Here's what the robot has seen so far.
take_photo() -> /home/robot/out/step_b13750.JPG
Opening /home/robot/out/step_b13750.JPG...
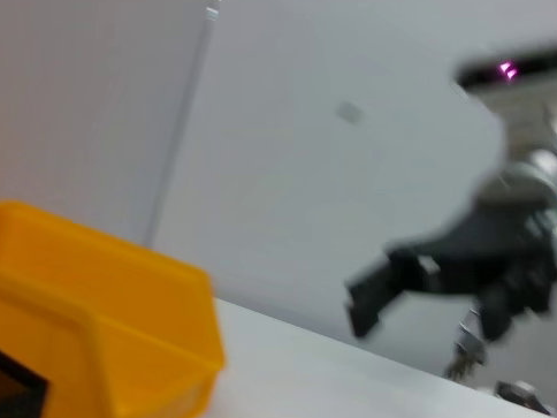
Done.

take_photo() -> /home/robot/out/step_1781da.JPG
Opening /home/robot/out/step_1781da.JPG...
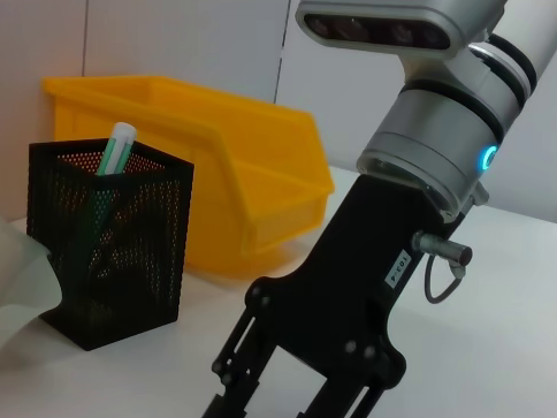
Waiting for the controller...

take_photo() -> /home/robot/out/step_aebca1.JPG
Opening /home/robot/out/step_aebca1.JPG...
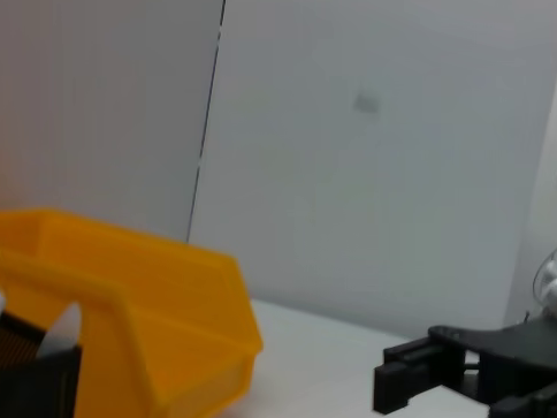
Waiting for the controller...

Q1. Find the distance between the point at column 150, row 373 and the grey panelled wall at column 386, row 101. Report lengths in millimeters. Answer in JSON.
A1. {"result_mm": 519}

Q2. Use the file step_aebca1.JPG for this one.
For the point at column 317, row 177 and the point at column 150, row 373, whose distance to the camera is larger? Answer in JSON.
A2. {"result": "point at column 317, row 177"}

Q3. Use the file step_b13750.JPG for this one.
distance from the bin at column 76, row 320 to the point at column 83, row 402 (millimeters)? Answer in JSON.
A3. {"result_mm": 47}

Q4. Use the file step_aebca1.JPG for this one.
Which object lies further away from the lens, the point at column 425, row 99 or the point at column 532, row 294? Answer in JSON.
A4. {"result": "point at column 532, row 294"}

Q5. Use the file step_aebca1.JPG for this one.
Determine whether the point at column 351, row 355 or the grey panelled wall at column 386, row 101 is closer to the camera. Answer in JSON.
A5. {"result": "point at column 351, row 355"}

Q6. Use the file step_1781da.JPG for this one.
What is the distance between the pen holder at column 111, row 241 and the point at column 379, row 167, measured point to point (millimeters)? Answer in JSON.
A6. {"result_mm": 170}

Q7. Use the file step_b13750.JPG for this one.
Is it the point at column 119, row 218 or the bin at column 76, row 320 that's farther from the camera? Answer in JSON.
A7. {"result": "point at column 119, row 218"}

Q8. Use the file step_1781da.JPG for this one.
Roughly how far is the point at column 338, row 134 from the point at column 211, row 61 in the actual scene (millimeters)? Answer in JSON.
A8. {"result_mm": 237}

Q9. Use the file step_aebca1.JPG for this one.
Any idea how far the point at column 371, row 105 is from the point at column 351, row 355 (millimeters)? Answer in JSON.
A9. {"result_mm": 298}

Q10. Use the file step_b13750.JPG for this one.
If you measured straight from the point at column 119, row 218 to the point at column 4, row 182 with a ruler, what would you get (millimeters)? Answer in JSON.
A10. {"result_mm": 226}

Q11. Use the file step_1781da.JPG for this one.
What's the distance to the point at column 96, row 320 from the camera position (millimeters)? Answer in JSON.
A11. {"result_mm": 415}

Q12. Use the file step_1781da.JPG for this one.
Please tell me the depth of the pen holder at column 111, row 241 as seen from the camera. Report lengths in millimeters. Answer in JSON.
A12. {"result_mm": 408}

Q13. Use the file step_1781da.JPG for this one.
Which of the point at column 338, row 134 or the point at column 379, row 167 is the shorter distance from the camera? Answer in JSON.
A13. {"result": "point at column 379, row 167"}

